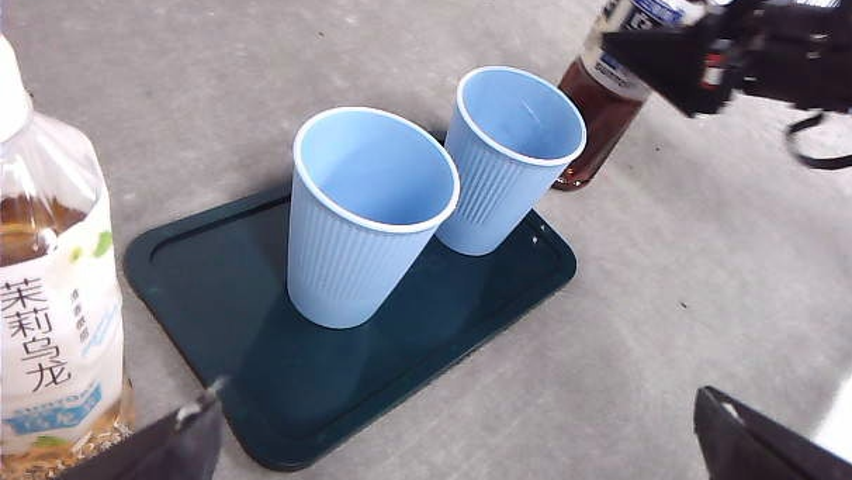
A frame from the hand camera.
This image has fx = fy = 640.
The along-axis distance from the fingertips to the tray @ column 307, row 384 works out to 7.8 in.
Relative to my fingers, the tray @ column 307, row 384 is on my left.
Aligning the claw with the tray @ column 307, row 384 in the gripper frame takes 3.4 in to the left and 4.7 in down.
